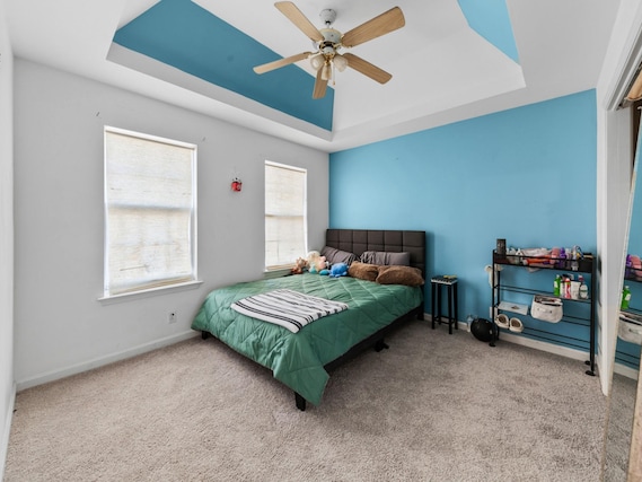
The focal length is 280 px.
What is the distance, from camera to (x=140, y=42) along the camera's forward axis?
7.59 ft

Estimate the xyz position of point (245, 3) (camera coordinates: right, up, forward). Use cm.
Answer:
(-62, 195, 230)

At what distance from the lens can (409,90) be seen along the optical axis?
329cm

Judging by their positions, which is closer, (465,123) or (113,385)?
(113,385)

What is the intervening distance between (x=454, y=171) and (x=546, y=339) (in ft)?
6.77

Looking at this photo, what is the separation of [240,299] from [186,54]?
2314 mm

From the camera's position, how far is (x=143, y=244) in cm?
281

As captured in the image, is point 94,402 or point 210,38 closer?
point 94,402

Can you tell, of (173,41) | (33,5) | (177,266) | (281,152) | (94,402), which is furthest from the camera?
(281,152)

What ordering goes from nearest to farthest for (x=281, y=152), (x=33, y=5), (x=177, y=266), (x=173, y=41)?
1. (x=33, y=5)
2. (x=173, y=41)
3. (x=177, y=266)
4. (x=281, y=152)

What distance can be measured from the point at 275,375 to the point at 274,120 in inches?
109

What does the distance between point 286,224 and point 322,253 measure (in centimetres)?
81

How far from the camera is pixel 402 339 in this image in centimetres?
316

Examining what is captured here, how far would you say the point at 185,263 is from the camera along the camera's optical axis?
123 inches

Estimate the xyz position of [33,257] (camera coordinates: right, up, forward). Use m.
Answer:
(-2.26, -0.13, 2.17)

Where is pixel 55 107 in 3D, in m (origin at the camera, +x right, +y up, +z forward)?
(-2.16, 1.08, 2.26)

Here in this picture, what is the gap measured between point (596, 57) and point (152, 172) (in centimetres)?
394

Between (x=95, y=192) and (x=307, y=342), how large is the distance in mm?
2274

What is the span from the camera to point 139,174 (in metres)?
2.77

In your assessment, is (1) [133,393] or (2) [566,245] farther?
(2) [566,245]

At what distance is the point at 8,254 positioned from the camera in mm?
1830

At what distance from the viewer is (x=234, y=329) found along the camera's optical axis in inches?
98.7

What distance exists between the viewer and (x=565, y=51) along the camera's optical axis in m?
2.13
